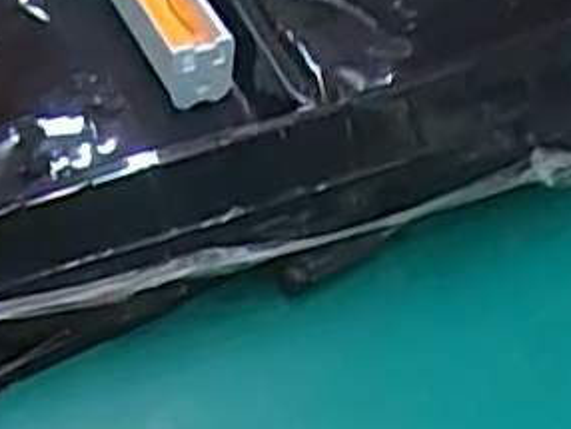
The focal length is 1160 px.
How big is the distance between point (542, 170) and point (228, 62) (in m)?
0.134

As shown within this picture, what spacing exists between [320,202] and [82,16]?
16.4 cm

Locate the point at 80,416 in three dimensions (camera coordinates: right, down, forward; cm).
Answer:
(-7.3, 7.2, 41.1)

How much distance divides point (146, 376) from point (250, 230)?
2.60 inches

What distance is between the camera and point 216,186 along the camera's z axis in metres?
0.418

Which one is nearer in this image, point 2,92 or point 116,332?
point 116,332

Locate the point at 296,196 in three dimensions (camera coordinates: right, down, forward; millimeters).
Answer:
(4, -7, 433)

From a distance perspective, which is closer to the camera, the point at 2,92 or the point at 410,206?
the point at 410,206

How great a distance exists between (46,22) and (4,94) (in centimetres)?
5.1

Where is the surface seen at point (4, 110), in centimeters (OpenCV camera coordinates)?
(-12.5, -4.6, 51.0)

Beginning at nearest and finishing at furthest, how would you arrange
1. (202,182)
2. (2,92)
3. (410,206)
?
(202,182), (410,206), (2,92)

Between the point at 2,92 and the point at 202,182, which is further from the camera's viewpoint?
the point at 2,92

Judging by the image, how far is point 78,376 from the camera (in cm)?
42.6

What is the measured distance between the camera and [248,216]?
0.428 m

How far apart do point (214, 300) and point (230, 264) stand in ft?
0.050

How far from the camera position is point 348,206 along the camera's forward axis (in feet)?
1.458

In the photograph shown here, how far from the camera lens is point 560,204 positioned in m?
0.480

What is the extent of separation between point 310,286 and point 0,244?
0.123 meters

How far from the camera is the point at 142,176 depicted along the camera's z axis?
0.404m

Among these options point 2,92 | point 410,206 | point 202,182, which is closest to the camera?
point 202,182

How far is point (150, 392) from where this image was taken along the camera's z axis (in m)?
0.417

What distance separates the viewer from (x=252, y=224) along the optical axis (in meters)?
0.432

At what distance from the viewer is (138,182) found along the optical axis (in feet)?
1.328
